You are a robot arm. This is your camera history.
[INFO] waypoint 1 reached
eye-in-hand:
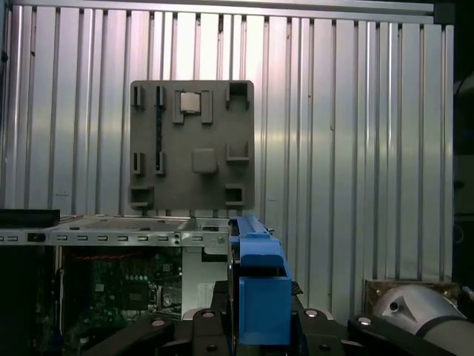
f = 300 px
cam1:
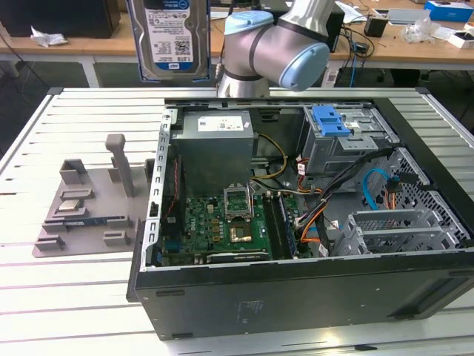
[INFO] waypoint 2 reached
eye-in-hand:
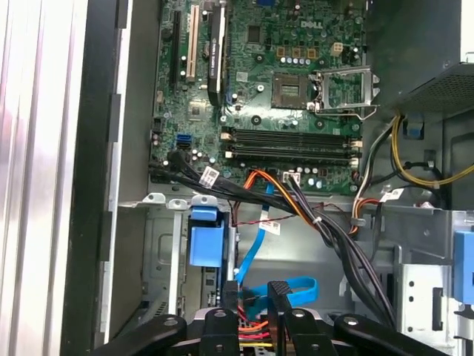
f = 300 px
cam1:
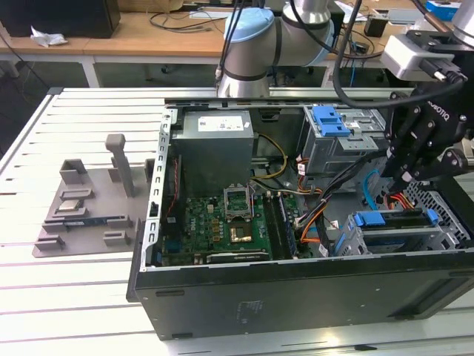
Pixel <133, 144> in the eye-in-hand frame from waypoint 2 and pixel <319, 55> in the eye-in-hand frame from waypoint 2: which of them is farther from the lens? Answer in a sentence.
Pixel <319, 55> in the eye-in-hand frame from waypoint 2, it's more distant.
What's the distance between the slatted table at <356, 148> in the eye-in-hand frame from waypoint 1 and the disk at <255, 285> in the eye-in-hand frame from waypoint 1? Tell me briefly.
Just about 45.7 cm.
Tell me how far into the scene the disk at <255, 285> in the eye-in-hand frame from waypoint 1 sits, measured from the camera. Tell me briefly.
Roughly 11.6 cm.
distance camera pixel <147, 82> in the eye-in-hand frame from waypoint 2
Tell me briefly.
Somewhere near 30.8 cm.
